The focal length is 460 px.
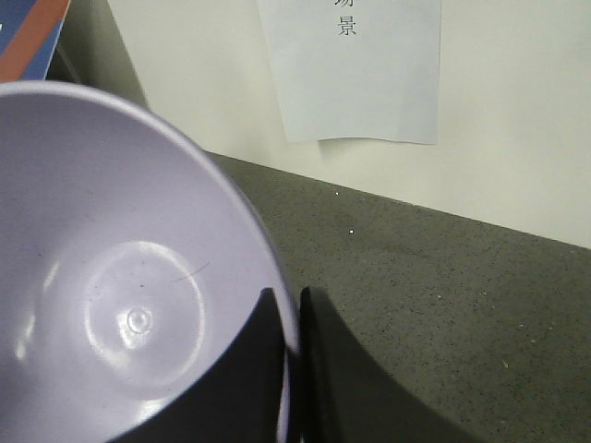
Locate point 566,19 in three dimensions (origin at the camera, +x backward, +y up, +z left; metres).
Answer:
(-0.419, 0.170, -0.250)

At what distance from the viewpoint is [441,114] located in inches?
21.96

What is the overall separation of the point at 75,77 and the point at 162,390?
104.7 cm

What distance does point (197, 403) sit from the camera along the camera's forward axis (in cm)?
6.7

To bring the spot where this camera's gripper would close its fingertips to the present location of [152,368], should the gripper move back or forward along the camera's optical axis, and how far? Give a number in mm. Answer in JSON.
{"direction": "forward", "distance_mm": 41}

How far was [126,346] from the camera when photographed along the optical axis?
0.164 metres

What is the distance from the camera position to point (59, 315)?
0.542 ft

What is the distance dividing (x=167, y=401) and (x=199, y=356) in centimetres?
1.8

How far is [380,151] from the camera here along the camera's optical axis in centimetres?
65.3

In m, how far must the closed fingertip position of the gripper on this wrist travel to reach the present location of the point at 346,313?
0.456

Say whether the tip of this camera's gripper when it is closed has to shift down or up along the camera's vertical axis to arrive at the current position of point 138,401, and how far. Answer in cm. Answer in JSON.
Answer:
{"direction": "down", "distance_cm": 3.8}

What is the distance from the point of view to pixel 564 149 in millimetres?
498

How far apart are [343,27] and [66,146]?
0.458m

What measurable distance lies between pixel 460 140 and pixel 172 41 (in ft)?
1.622

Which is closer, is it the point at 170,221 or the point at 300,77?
the point at 170,221

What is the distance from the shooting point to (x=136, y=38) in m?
0.818

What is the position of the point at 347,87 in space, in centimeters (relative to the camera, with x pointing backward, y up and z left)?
(-58.2, 15.2, -6.9)

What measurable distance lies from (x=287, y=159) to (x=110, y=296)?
0.635 m

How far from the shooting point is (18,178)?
0.146 metres

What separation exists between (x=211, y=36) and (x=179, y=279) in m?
0.619

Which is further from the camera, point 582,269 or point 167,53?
point 167,53

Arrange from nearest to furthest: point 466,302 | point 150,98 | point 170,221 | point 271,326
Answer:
point 271,326
point 170,221
point 466,302
point 150,98

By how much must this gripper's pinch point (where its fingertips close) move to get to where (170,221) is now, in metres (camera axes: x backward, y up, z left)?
(-0.036, 0.025, 0.043)

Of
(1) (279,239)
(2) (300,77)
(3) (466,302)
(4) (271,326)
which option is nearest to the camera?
(4) (271,326)

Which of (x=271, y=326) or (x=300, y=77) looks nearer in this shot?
(x=271, y=326)

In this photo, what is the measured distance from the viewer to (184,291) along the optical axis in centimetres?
16.3

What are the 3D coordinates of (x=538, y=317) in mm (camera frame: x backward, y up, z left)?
(-505, -123, -270)
